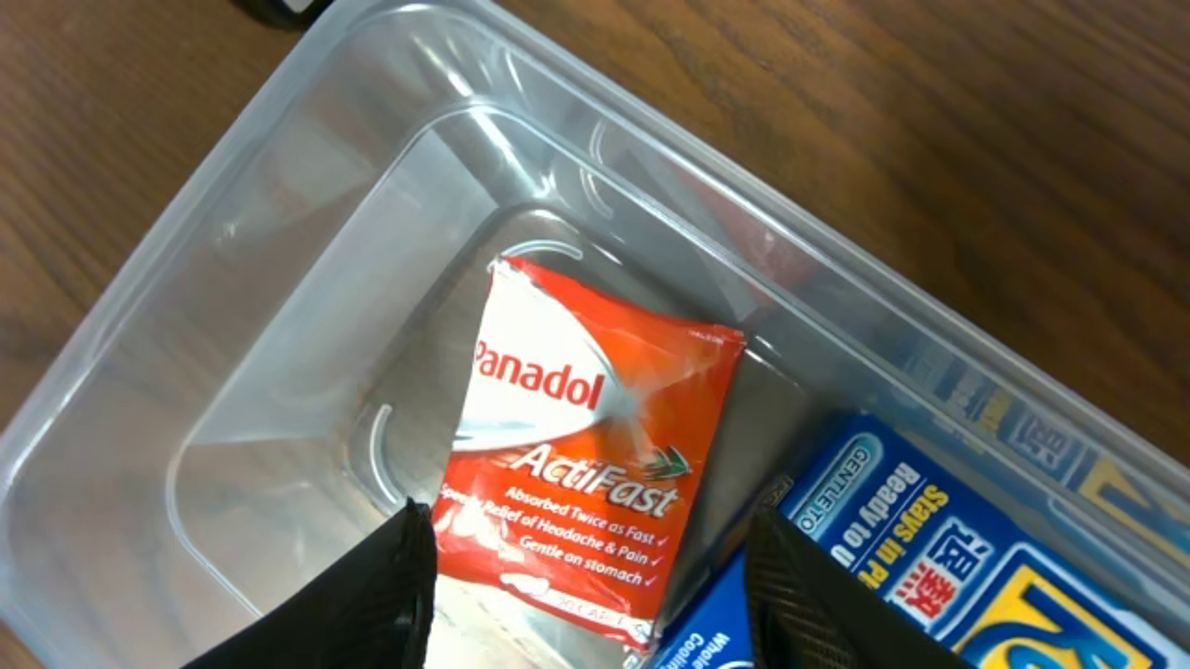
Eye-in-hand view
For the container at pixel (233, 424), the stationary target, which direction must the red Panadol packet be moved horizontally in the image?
left
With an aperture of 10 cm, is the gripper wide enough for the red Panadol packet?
yes
